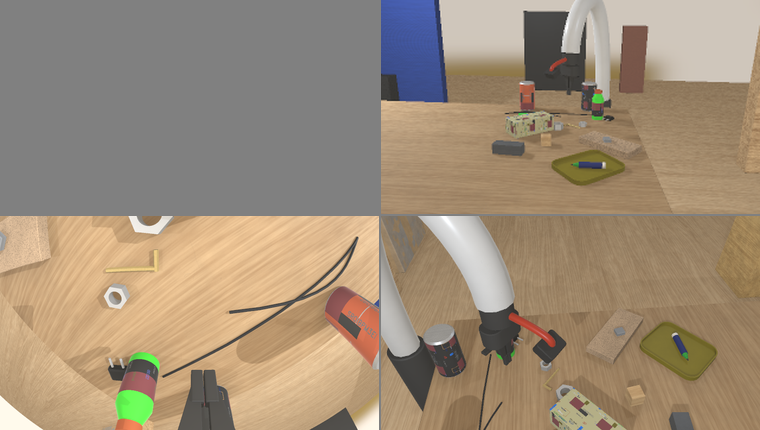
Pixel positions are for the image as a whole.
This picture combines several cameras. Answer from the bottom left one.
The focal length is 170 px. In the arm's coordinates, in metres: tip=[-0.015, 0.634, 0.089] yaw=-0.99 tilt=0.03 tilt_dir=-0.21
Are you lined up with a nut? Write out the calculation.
Nut: pixel (113, 299)
Where the gripper would land: (196, 310)
Offset right in the image ≈ -0.101 m
Offset up in the image ≈ 0.019 m
Image right, in the arm's axes = (cos(yaw), sin(yaw)) = (cos(-0.99), sin(-0.99)) = (0.549, -0.836)
Image up, in the arm's axes = (-sin(yaw), cos(yaw)) = (0.836, 0.549)
Move = offset right × image right + offset up × image up = -0.101 × (0.549, -0.836) + 0.019 × (0.836, 0.549) = (-0.040, 0.095) m
New position = tip + move = (-0.015, 0.634) + (-0.040, 0.095) = (-0.055, 0.729) m
Distance to move = √((-0.040)² + 0.095²) = 0.103 m
Lined up (within 0.02 m)? 0.103 ≥ 0.02, so no
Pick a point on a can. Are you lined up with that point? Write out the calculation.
Can: pixel (355, 322)
Where the gripper would land: (196, 310)
Offset right in the image ≈ 0.195 m
Offset up in the image ≈ 0.026 m (measured in the arm's xy plane; from this camera angle, the point appears below the landing spot)
Image right, in the arm's axes = (cos(yaw), sin(yaw)) = (cos(-0.99), sin(-0.99)) = (0.549, -0.836)
Image up, in the arm's axes = (-sin(yaw), cos(yaw)) = (0.836, 0.549)
Move = offset right × image right + offset up × image up = 0.195 × (0.549, -0.836) + 0.026 × (0.836, 0.549) = (0.129, -0.149) m
New position = tip + move = (-0.015, 0.634) + (0.129, -0.149) = (0.114, 0.485) m
Distance to move = √(0.129² + (-0.149)²) = 0.197 m
Lined up (within 0.02 m)? 0.197 ≥ 0.02, so no
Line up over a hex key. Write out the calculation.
Hex key: pixel (137, 268)
Where the gripper would land: (196, 310)
Offset right in the image ≈ -0.065 m
Offset up in the image ≈ 0.056 m
Image right, in the arm's axes = (cos(yaw), sin(yaw)) = (cos(-0.99), sin(-0.99)) = (0.549, -0.836)
Image up, in the arm's axes = (-sin(yaw), cos(yaw)) = (0.836, 0.549)
Move = offset right × image right + offset up × image up = -0.065 × (0.549, -0.836) + 0.056 × (0.836, 0.549) = (0.011, 0.085) m
New position = tip + move = (-0.015, 0.634) + (0.011, 0.085) = (-0.004, 0.719) m
Distance to move = √(0.011² + 0.085²) = 0.086 m
Lined up before the move (within 0.02 m)? 0.086 ≥ 0.02, so no
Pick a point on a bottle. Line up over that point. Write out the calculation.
Bottle: pixel (137, 392)
Where the gripper would land: (196, 310)
Offset right in the image ≈ -0.069 m
Offset up in the image ≈ -0.068 m
Image right, in the arm's axes = (cos(yaw), sin(yaw)) = (cos(-0.99), sin(-0.99)) = (0.549, -0.836)
Image up, in the arm's axes = (-sin(yaw), cos(yaw)) = (0.836, 0.549)
Move = offset right × image right + offset up × image up = -0.069 × (0.549, -0.836) + (-0.068) × (0.836, 0.549) = (-0.095, 0.020) m
New position = tip + move = (-0.015, 0.634) + (-0.095, 0.020) = (-0.110, 0.654) m
Distance to move = √((-0.095)² + 0.020²) = 0.097 m
Lined up before the move (within 0.02 m)? 0.097 ≥ 0.02, so no
